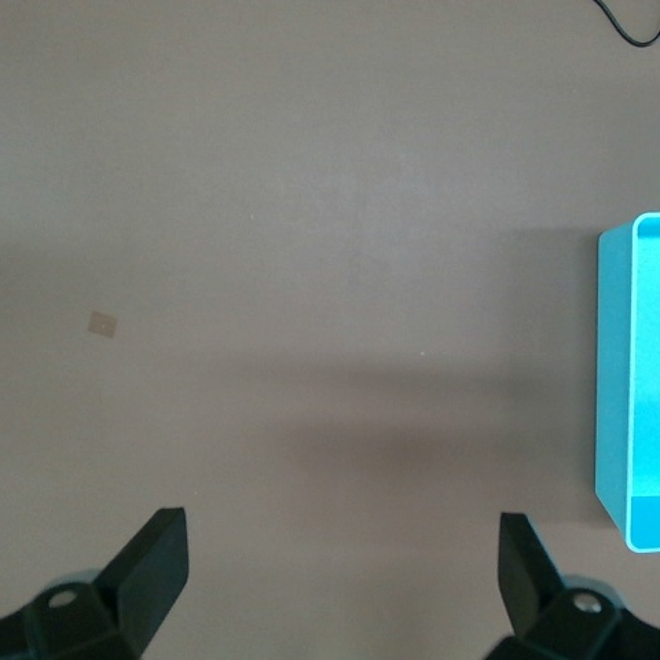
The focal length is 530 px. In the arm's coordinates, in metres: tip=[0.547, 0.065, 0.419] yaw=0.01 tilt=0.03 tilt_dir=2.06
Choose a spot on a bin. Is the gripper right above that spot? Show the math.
Bin: at (612, 371)
Going straight down, the gripper lands at: (375, 352)
Gap right in the picture: about 0.242 m
Gap up in the picture: about -0.015 m
Picture right, in the arm's axes = (cos(yaw), sin(yaw)) = (cos(0.01), sin(0.01)) = (1.000, 0.010)
Picture up, in the arm's axes = (-sin(yaw), cos(yaw)) = (-0.010, 1.000)
Move = gap right * picture right + gap up * picture up = 0.242 * (1.000, 0.010) + (-0.015) * (-0.010, 1.000) = (0.242, -0.013) m
New position = tip + move = (0.547, 0.065) + (0.242, -0.013) = (0.789, 0.052) m
Distance to move = sqrt(0.242^2 + (-0.013)^2) = 0.242 m
Lined up (within 0.02 m)? 0.242 >= 0.02, so no
